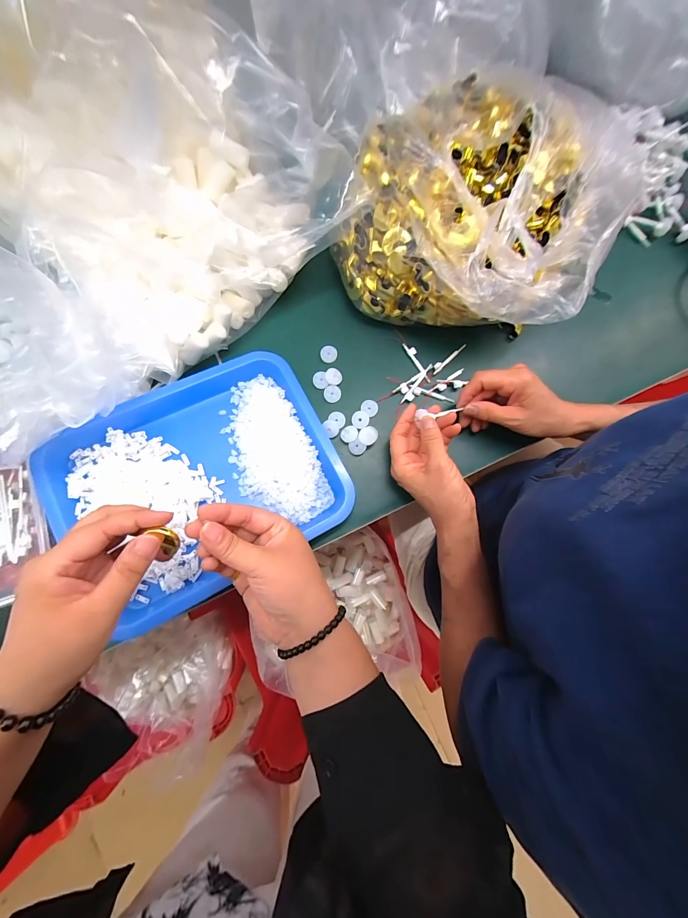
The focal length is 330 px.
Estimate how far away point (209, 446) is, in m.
0.344
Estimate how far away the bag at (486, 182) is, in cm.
37.8
